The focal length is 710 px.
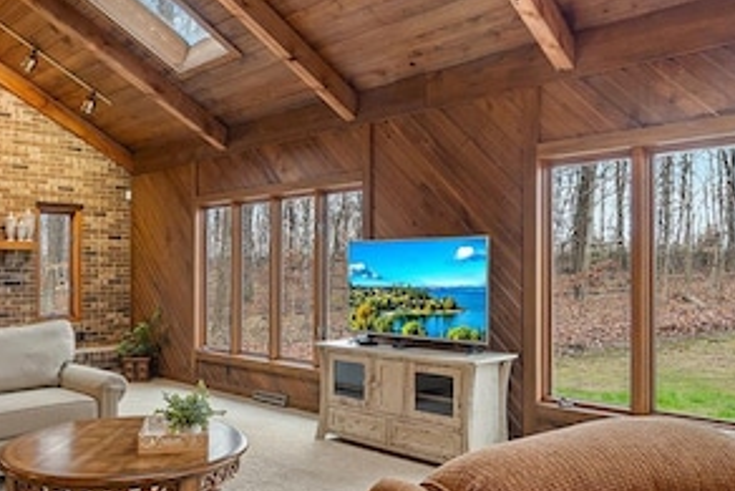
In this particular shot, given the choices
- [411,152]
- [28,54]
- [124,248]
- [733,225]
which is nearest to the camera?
[733,225]

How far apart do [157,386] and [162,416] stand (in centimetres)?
435

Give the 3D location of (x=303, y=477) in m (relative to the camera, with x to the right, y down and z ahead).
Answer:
(-0.40, 1.40, 4.19)

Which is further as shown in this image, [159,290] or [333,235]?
[159,290]

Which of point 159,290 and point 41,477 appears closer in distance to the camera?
point 41,477

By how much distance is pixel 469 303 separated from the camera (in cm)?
481

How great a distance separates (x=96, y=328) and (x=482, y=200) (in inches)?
195

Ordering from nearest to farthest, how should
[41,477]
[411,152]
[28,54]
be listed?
1. [41,477]
2. [411,152]
3. [28,54]

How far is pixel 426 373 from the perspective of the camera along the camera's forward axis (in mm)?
4650

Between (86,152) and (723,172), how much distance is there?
20.8ft

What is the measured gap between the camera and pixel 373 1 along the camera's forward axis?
481cm

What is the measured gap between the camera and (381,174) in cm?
567

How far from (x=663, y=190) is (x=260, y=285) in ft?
12.3

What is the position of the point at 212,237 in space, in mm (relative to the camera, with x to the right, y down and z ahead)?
(-1670, -71, 7386)

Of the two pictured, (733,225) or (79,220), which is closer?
(733,225)

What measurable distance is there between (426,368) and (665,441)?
3.60m

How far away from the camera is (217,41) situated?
5746 mm

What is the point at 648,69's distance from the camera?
14.3 feet

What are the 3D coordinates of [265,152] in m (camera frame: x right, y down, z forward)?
(-0.99, -0.86, 6.64)

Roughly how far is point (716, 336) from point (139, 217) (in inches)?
238

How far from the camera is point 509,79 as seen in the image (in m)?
4.89

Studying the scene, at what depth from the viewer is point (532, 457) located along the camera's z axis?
99 centimetres

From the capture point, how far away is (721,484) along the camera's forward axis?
1.07 metres
